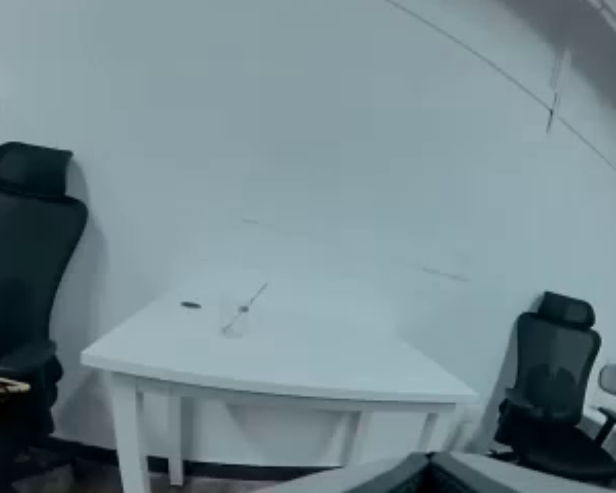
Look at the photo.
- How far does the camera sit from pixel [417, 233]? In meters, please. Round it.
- 1.3 meters
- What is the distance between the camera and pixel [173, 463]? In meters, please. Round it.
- 1.1 meters
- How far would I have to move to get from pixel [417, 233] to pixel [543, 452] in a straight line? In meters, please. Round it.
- 1.1 meters
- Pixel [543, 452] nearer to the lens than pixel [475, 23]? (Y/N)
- Y
